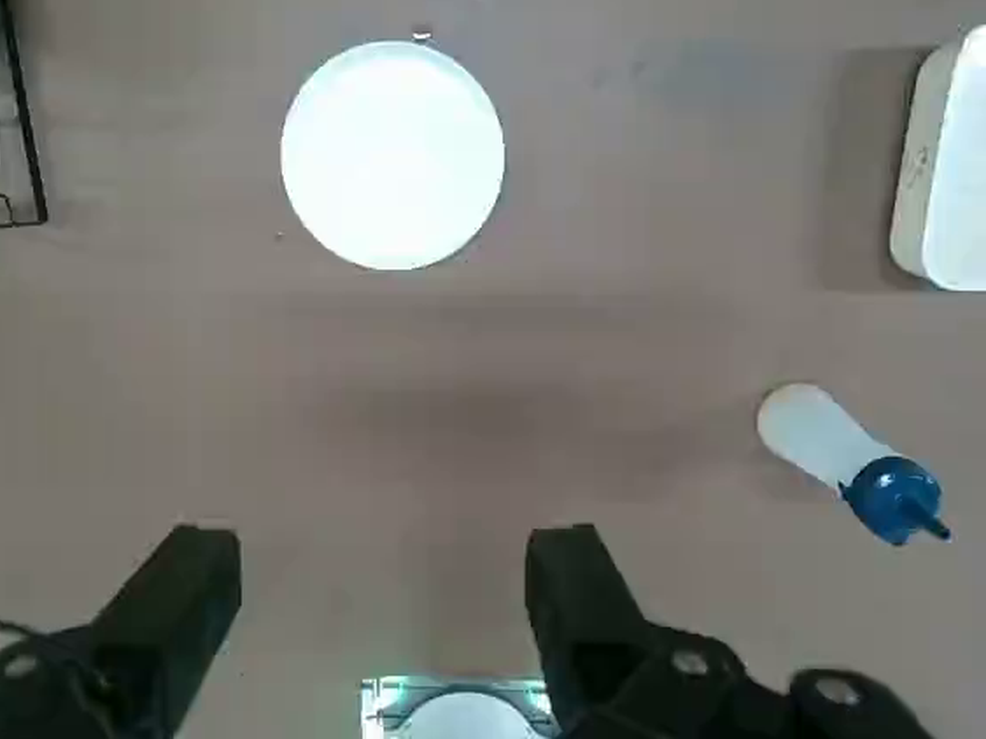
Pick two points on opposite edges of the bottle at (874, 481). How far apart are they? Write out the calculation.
Real span ≈ 18.6 cm
Edge pixels: (767, 396), (948, 540)
Apparent span = √((948 - 767)² + (540 - 396)²) = 231 px
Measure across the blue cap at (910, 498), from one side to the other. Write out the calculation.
Real span ≈ 5.4 cm
Edge pixels: (875, 534), (932, 477)
Apparent span = √((932 - 875)² + (534 - 477)²) = 81 px
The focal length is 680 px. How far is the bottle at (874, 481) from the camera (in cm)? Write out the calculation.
Distance from the camera = focal length × real span / apparent span = 680 × 18.6 / 231 = 54.8 cm
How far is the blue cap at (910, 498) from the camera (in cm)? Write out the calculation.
Distance from the camera = focal length × real span / apparent span = 680 × 5.4 / 81 = 45.3 cm
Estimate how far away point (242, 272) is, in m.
0.606
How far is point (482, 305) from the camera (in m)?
0.607
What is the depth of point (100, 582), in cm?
68.8
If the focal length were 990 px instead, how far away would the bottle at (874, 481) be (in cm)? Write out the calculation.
Distance from the camera = focal length × real span / apparent span = 990 × 18.6 / 231 = 79.7 cm
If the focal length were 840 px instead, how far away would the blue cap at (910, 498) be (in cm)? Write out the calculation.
Distance from the camera = focal length × real span / apparent span = 840 × 5.4 / 81 = 56.0 cm
